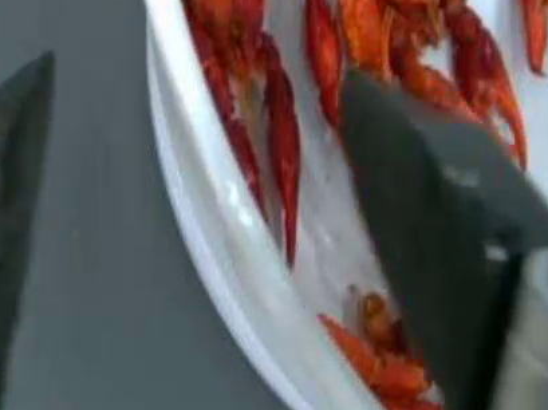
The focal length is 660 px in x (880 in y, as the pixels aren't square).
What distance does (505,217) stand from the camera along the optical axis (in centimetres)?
9.4

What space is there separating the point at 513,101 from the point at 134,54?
119 millimetres

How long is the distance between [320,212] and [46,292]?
3.25 inches

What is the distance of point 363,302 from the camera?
20.2 centimetres

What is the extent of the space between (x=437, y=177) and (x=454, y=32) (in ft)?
0.417

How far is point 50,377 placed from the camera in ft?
0.603

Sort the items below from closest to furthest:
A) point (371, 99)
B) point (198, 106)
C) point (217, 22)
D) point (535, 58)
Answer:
point (198, 106) < point (371, 99) < point (217, 22) < point (535, 58)

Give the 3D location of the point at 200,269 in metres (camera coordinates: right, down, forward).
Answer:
(-0.022, 0.014, 0.196)

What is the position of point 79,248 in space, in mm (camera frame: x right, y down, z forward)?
(-59, 10, 193)

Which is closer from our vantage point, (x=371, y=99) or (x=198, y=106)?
(x=198, y=106)

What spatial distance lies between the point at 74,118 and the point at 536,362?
0.492ft

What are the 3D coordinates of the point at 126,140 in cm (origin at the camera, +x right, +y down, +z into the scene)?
(-4.7, -1.5, 20.4)

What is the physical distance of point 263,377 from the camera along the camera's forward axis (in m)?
0.203

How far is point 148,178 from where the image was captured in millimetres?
205

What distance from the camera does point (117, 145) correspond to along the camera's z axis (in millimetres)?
203

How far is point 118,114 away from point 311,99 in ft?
0.199

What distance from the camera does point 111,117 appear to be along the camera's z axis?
0.670 feet

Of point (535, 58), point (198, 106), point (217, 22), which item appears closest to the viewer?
point (198, 106)

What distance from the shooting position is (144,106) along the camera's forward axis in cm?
20.8

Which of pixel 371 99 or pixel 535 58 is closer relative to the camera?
pixel 371 99

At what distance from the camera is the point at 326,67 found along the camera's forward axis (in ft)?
0.623
